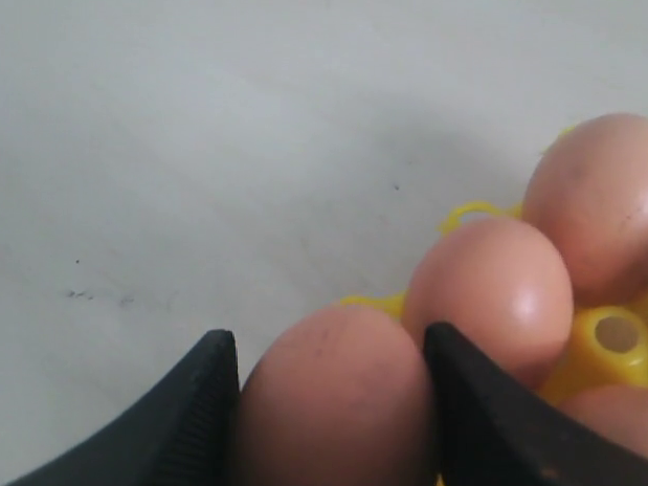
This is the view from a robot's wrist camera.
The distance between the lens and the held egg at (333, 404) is 9 centimetres.
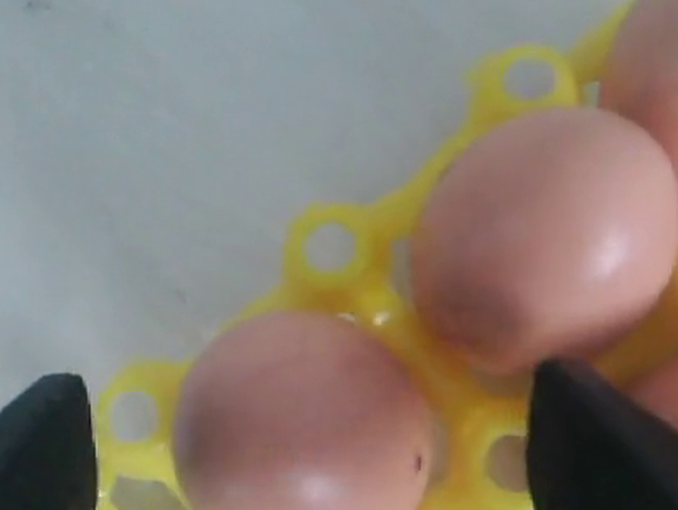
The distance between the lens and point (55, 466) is 10 centimetres.
